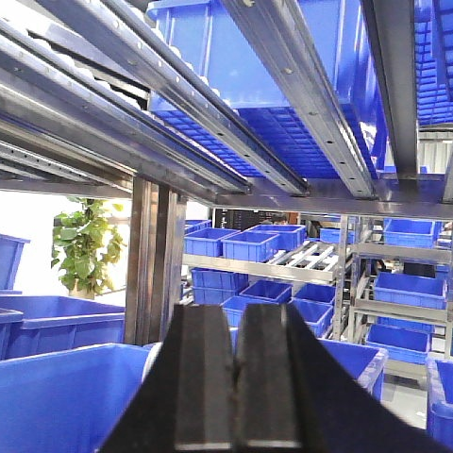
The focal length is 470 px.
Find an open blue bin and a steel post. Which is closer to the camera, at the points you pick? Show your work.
Open blue bin: at (36, 396), depth: about 59.1 cm
Steel post: at (153, 255), depth: about 102.2 cm
Comparison: 59.1 < 102.2
Closer to the camera: open blue bin
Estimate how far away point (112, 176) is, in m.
1.030
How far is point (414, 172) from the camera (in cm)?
91.1
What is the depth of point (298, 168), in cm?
94.6
